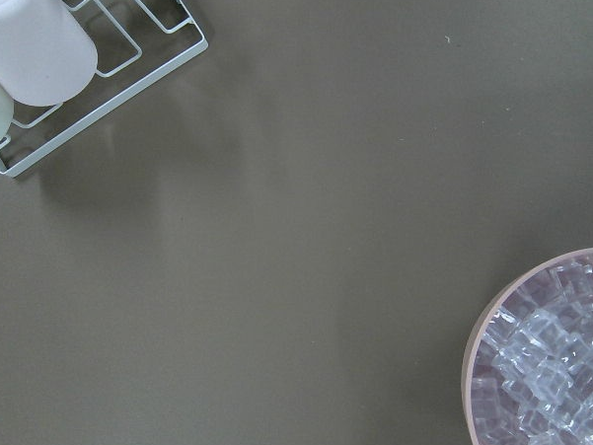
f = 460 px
Euclidean the pale cup located at x=37, y=36–point x=59, y=294 (inches): 8.9
dist point x=20, y=288 to point x=467, y=331 (inches): 15.9
